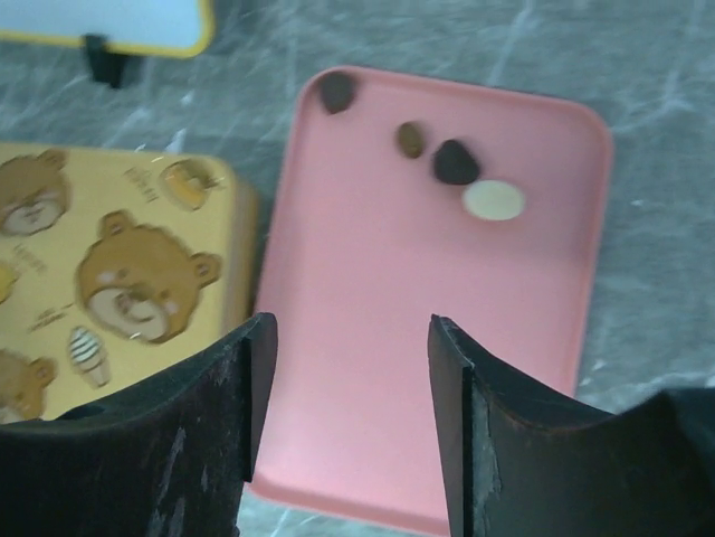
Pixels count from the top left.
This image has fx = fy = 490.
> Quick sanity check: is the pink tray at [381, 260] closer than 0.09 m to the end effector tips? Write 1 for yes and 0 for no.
0
